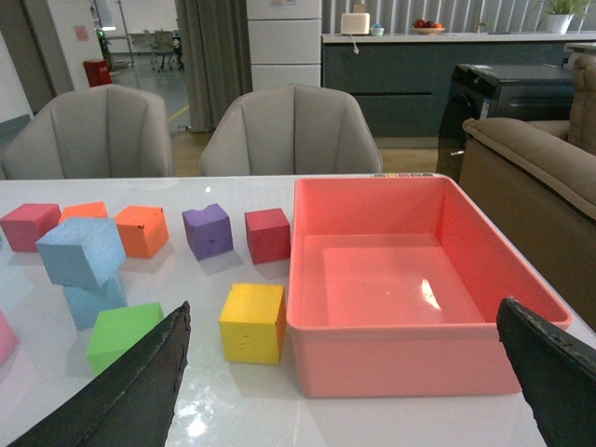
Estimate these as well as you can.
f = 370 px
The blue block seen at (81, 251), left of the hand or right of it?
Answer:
Left
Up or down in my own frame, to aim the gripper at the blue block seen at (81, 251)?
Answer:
Down
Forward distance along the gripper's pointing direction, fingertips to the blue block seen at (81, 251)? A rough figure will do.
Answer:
~10 in
